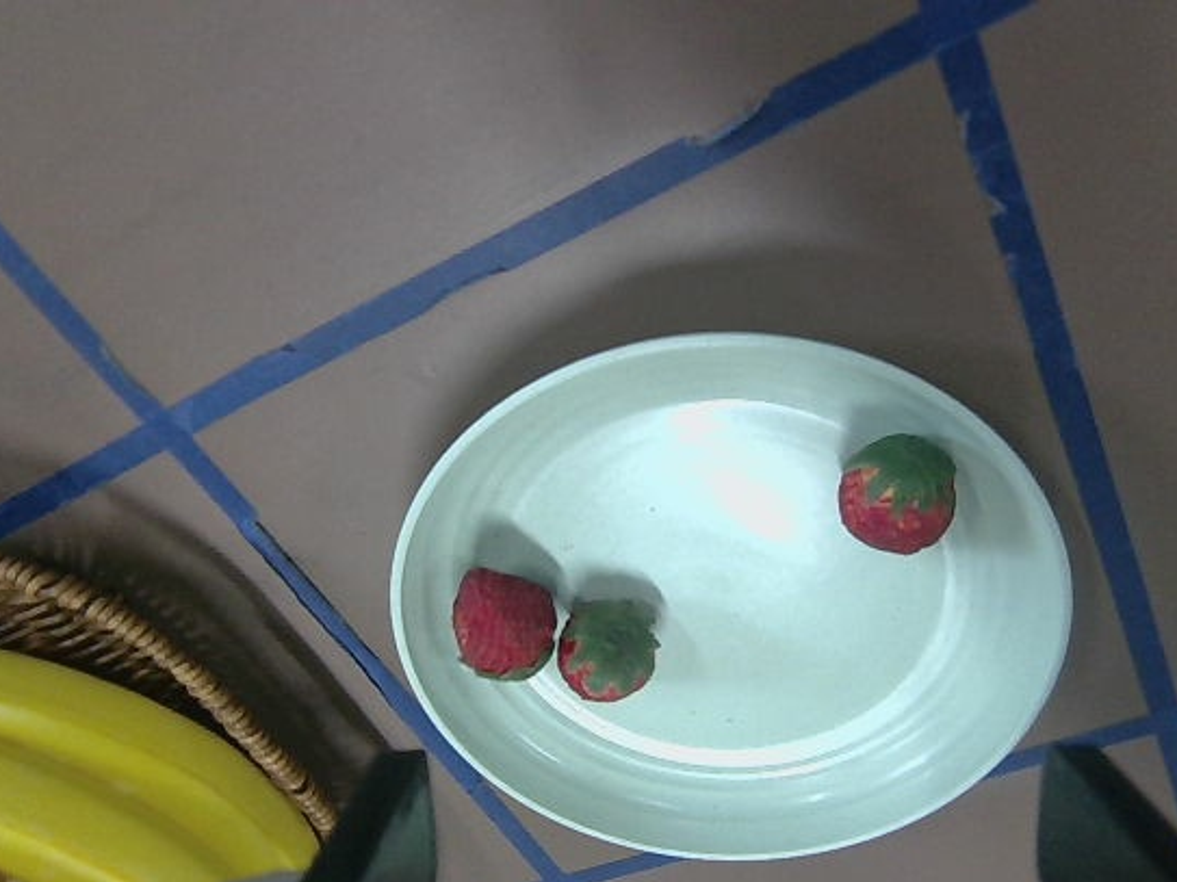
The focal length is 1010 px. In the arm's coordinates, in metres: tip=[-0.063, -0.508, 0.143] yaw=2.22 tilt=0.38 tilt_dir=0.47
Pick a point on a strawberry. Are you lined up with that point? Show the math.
Strawberry: at (896, 497)
Going straight down, the gripper lands at: (746, 397)
Offset right in the image ≈ 0.039 m
Offset up in the image ≈ -0.020 m
Image right, in the arm's axes = (cos(yaw), sin(yaw)) = (cos(2.22), sin(2.22)) = (-0.605, 0.797)
Image up, in the arm's axes = (-sin(yaw), cos(yaw)) = (-0.797, -0.605)
Move = offset right × image right + offset up × image up = 0.039 × (-0.605, 0.797) + (-0.020) × (-0.797, -0.605) = (-0.008, 0.043) m
Goal = tip + move = (-0.063, -0.508) + (-0.008, 0.043) = (-0.071, -0.465) m
Length of the move = √((-0.008)² + 0.043²) = 0.044 m
Lined up (within 0.02 m)? 0.044 ≥ 0.02, so no
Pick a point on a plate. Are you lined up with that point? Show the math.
Plate: at (844, 683)
Going straight down, the gripper lands at: (746, 397)
Offset right in the image ≈ 0.033 m
Offset up in the image ≈ -0.107 m
Image right, in the arm's axes = (cos(yaw), sin(yaw)) = (cos(2.22), sin(2.22)) = (-0.605, 0.797)
Image up, in the arm's axes = (-sin(yaw), cos(yaw)) = (-0.797, -0.605)
Move = offset right × image right + offset up × image up = 0.033 × (-0.605, 0.797) + (-0.107) × (-0.797, -0.605) = (0.065, 0.091) m
Goal = tip + move = (-0.063, -0.508) + (0.065, 0.091) = (0.002, -0.417) m
Length of the move = √(0.065² + 0.091²) = 0.112 m
Lined up (within 0.02 m)? 0.112 ≥ 0.02, so no
